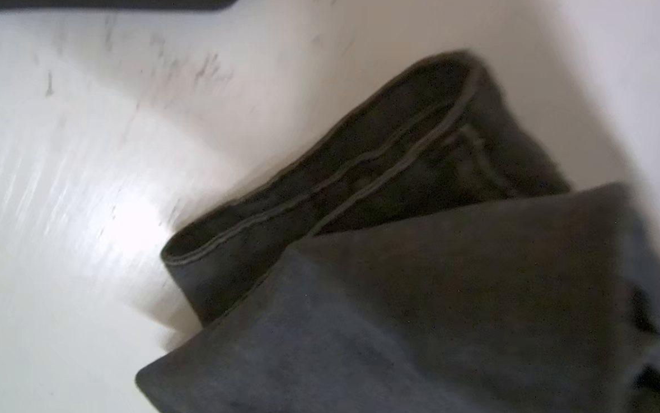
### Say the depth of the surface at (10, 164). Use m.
0.132

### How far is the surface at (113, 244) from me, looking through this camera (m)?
0.148

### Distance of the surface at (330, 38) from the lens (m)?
0.137

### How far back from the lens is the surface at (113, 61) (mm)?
127

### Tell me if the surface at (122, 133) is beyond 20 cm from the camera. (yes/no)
No.

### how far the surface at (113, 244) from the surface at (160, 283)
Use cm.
2.4

